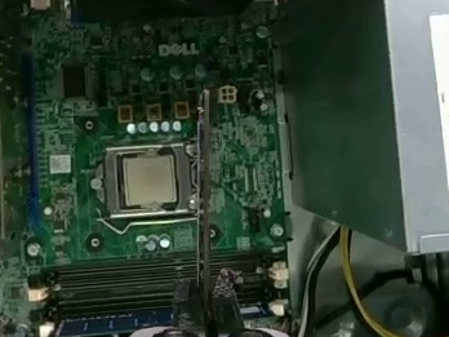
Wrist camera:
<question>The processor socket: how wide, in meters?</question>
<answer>about 0.055 m</answer>
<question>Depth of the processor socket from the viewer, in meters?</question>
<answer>about 0.328 m</answer>
